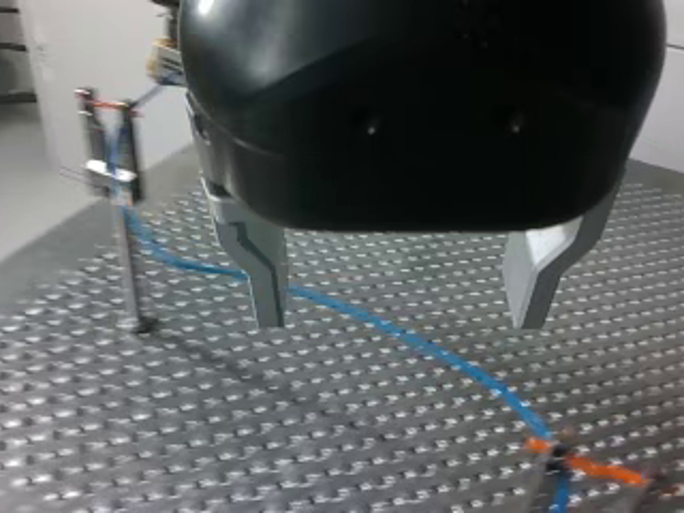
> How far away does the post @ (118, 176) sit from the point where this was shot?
380 mm
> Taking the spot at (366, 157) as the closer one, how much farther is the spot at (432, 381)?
356 mm
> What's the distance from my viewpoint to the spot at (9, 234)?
1688 mm
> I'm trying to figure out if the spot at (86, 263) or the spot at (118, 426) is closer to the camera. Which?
The spot at (118, 426)
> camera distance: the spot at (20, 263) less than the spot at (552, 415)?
No
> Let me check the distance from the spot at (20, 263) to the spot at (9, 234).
1335 mm
